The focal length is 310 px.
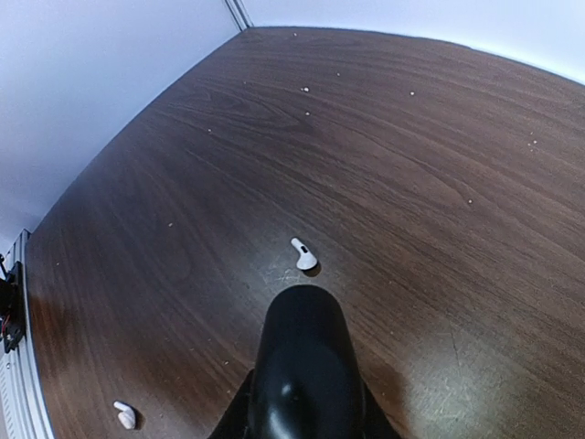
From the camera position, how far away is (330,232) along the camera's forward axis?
25.1 centimetres

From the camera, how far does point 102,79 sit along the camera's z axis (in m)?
0.515

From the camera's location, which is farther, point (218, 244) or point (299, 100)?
point (299, 100)

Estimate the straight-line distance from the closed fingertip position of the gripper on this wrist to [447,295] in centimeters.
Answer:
14.0

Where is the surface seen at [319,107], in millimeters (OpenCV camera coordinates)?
(27, -130, 352)

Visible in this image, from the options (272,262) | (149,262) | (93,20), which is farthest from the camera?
(93,20)

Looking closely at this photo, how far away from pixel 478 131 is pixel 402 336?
0.203 metres

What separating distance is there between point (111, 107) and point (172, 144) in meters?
0.277

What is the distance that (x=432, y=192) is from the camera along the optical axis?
23.7 centimetres

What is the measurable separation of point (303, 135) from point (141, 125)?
1.208 feet

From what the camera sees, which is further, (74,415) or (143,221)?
(143,221)

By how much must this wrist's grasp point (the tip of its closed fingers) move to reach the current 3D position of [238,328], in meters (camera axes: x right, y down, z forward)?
(-0.048, 0.033, 0.138)

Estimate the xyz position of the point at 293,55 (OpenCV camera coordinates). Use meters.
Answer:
(-0.005, -0.265, 0.460)

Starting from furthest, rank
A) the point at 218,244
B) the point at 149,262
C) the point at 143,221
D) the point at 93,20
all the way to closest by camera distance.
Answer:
1. the point at 93,20
2. the point at 143,221
3. the point at 149,262
4. the point at 218,244

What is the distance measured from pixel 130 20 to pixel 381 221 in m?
0.643

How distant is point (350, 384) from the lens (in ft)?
0.199

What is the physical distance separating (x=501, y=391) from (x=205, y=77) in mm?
623

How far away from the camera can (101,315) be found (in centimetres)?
28.8

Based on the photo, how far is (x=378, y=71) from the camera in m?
0.357

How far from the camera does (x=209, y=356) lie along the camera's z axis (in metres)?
0.224

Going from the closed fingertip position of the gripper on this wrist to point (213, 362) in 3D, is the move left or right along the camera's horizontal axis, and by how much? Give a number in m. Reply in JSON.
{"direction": "left", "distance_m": 0.067}

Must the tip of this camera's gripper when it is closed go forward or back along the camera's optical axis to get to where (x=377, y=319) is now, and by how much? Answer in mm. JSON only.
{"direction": "forward", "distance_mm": 106}

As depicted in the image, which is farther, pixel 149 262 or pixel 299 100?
pixel 299 100

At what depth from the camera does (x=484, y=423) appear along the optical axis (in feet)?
0.441

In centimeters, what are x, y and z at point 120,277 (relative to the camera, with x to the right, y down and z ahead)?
(-20.1, 6.8, 31.0)

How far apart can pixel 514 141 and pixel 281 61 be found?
0.366m

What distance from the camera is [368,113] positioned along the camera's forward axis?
316mm
